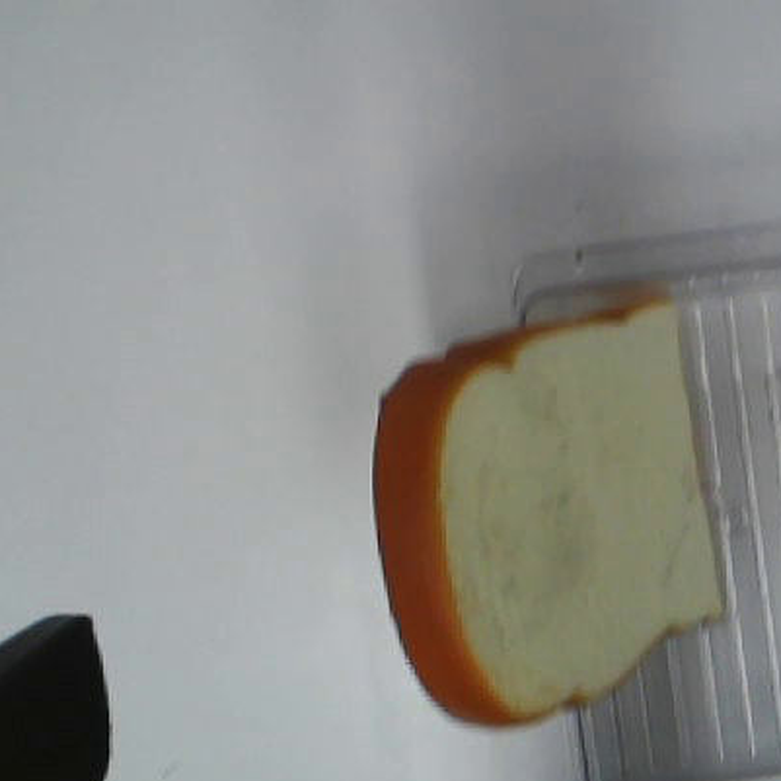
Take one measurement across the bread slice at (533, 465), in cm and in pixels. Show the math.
Actual span ≈ 9.2 cm
Endpoints: (512, 334), (573, 701)
Apparent span = √((573 - 512)² + (701 - 334)²) = 372 px
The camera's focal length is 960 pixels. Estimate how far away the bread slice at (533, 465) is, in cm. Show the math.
Distance = focal length × actual span / apparent span = 960 × 9.2 / 372 = 23.7 cm
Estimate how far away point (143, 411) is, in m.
0.320
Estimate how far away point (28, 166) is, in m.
0.312
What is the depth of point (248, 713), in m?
0.329
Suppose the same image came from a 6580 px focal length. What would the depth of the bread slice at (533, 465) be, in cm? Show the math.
Distance = focal length × actual span / apparent span = 6580 × 9.2 / 372 = 162.7 cm
